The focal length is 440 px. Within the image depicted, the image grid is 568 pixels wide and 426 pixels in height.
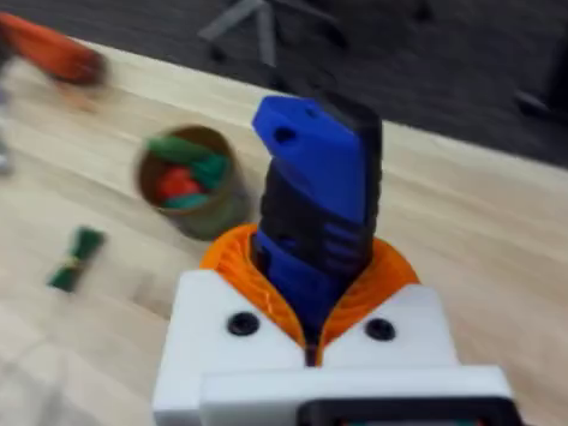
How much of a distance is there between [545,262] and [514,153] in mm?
1276

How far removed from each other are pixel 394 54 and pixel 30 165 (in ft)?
5.523

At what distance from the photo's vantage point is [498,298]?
0.525 m

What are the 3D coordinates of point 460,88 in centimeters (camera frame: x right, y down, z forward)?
(75.5, -53.5, 184.3)

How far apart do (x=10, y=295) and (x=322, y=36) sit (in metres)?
1.867

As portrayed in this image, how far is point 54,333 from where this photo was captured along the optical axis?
0.610m

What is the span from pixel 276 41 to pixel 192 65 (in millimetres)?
428

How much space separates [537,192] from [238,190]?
40.5 cm

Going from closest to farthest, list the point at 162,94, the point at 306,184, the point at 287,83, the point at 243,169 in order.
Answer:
1. the point at 306,184
2. the point at 243,169
3. the point at 162,94
4. the point at 287,83

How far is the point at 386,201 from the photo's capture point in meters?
0.617

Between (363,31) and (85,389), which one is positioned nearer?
(85,389)

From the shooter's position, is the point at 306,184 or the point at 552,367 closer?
the point at 306,184

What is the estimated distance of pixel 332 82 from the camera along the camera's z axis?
1.980 meters

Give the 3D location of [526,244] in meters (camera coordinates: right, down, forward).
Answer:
(0.310, 0.040, 0.551)

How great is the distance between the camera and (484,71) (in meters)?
1.865

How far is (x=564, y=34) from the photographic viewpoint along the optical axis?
1895mm

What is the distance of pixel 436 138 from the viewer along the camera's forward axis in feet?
2.145

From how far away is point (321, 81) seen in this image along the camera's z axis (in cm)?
199.5

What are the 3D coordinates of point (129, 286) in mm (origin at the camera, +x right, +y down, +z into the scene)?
(-216, 102, 624)

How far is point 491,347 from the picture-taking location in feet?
1.636

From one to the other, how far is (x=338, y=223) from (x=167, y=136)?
497 mm

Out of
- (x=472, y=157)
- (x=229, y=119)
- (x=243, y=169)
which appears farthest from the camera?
(x=229, y=119)
